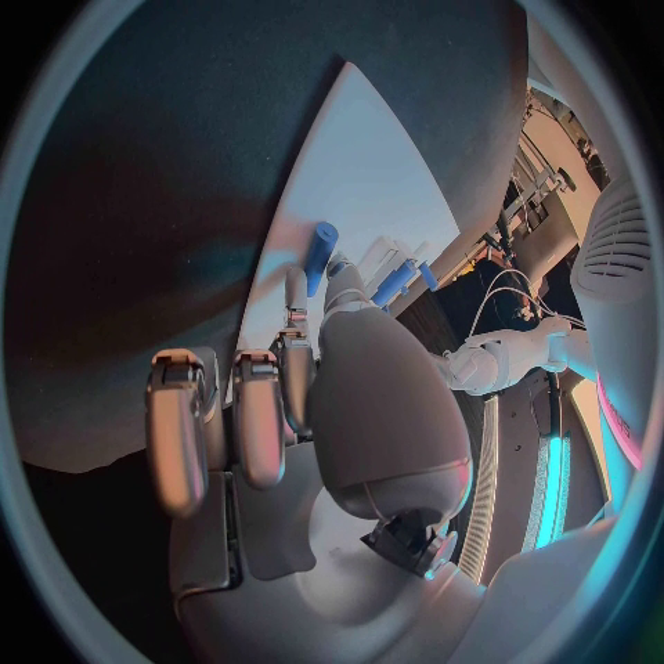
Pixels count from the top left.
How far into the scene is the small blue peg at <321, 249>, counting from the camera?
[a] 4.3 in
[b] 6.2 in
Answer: [a] 4.3 in
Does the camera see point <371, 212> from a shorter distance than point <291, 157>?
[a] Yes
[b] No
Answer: [b] No
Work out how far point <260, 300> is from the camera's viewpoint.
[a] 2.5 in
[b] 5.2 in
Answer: [b] 5.2 in
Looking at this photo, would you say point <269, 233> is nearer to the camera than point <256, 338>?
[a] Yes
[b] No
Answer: [a] Yes
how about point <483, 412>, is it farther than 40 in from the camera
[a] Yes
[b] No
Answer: [a] Yes
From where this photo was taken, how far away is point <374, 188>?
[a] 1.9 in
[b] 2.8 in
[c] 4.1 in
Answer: [c] 4.1 in
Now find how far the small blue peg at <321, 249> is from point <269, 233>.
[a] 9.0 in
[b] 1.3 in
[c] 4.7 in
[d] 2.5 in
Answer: [b] 1.3 in
